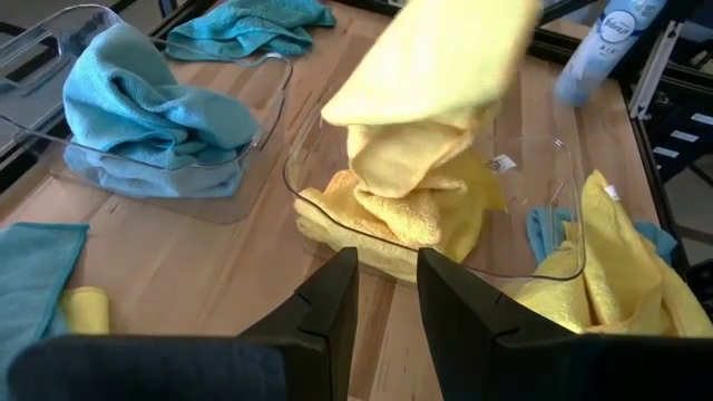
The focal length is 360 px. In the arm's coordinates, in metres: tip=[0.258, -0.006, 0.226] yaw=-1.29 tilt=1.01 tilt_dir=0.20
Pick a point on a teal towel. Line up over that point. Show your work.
Teal towel: pixel (40, 246)
Where the gripper would land: (337, 400)
Error right in the picture ≈ -0.275 m
Error up in the picture ≈ 0.115 m
Picture right, in the arm's axes = (cos(yaw), sin(yaw)) = (cos(-1.29), sin(-1.29)) = (0.277, -0.961)
Picture up, in the arm's axes = (-sin(yaw), cos(yaw)) = (0.961, 0.277)
Move = error right × picture right + error up × picture up = -0.275 × (0.277, -0.961) + 0.115 × (0.961, 0.277) = (0.034, 0.296) m
New position = tip + move = (0.258, -0.006) + (0.034, 0.296) = (0.292, 0.290) m
Distance to move = √(0.034² + 0.296²) = 0.298 m
Already lined up (within 0.02 m)? 0.298 ≥ 0.02, so no
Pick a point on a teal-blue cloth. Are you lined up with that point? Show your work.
Teal-blue cloth: pixel (172, 126)
Where the gripper would land: (337, 400)
Error right in the picture ≈ -0.175 m
Error up in the picture ≈ 0.221 m
Picture right, in the arm's axes = (cos(yaw), sin(yaw)) = (cos(-1.29), sin(-1.29)) = (0.277, -0.961)
Picture up, in the arm's axes = (-sin(yaw), cos(yaw)) = (0.961, 0.277)
Move = error right × picture right + error up × picture up = -0.175 × (0.277, -0.961) + 0.221 × (0.961, 0.277) = (0.164, 0.229) m
New position = tip + move = (0.258, -0.006) + (0.164, 0.229) = (0.422, 0.223) m
Distance to move = √(0.164² + 0.229²) = 0.282 m
Lined up (within 0.02 m)? 0.282 ≥ 0.02, so no
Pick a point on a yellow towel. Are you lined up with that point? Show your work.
Yellow towel: pixel (82, 301)
Where the gripper would land: (337, 400)
Error right in the picture ≈ -0.218 m
Error up in the picture ≈ 0.066 m
Picture right, in the arm's axes = (cos(yaw), sin(yaw)) = (cos(-1.29), sin(-1.29)) = (0.277, -0.961)
Picture up, in the arm's axes = (-sin(yaw), cos(yaw)) = (0.961, 0.277)
Move = error right × picture right + error up × picture up = -0.218 × (0.277, -0.961) + 0.066 × (0.961, 0.277) = (0.003, 0.228) m
New position = tip + move = (0.258, -0.006) + (0.003, 0.228) = (0.261, 0.222) m
Distance to move = √(0.003² + 0.228²) = 0.228 m
Lined up (within 0.02 m)? 0.228 ≥ 0.02, so no
